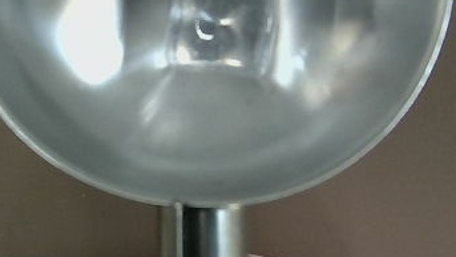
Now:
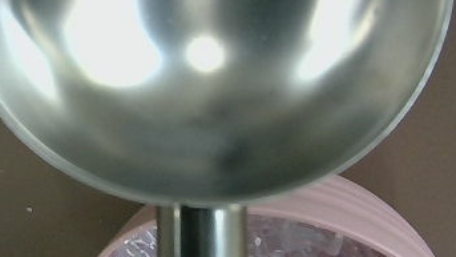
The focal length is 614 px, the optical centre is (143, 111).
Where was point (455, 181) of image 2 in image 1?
out of view
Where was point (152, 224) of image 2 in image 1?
out of view
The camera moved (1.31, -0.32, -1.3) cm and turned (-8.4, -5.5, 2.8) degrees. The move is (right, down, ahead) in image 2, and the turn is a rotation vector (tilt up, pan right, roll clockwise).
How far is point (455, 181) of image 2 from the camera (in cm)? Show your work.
Match in image 1: out of view, so can't triangulate
Depth by eye ≈ 33.5 cm
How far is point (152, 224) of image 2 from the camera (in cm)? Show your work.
Match in image 1: out of view, so can't triangulate
Depth by eye ≈ 30.8 cm
